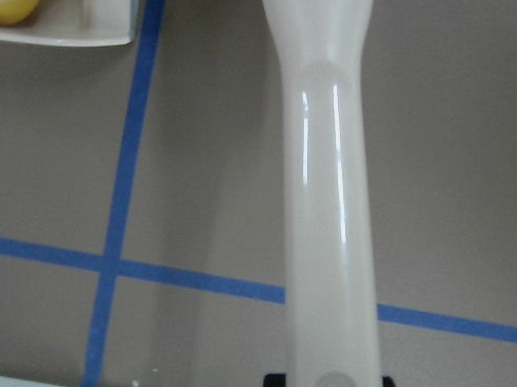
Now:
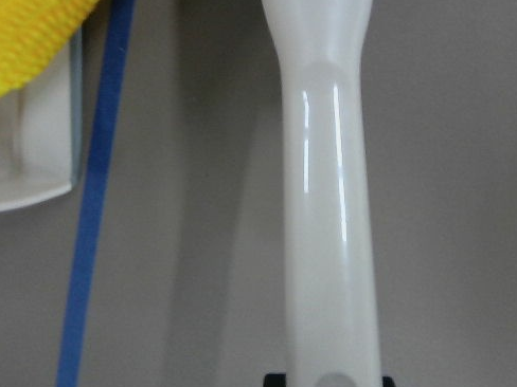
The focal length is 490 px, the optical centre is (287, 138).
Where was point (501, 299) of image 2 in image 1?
[463, 153]
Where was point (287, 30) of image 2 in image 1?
moved
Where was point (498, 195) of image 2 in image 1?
[463, 58]
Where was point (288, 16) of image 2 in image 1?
moved
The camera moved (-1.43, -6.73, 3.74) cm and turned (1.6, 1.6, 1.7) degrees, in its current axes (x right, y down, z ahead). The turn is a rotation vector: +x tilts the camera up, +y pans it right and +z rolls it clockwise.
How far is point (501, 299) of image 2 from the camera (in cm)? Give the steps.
In image 1: (463, 153)
Lens distortion: small
Without the rotation = (463, 153) rotated by (-1.6, -1.6, -1.7) degrees = (448, 162)
Parallax in y = 162 - 299 = -137 px
Pixels from centre = 162 - 138 = 24 px
Depth = (focal length × move down - pixels from centre × move ahead) / parallax = (490 × (-6.73) - 24 × 3.74) / (-137) = (-3297.7 - 89.76) / (-137) = -3387.46 / (-137) = 24.7 cm
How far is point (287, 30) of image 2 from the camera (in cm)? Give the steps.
In image 1: it moved, so can't triangulate
Depth ≈ 14.1 cm
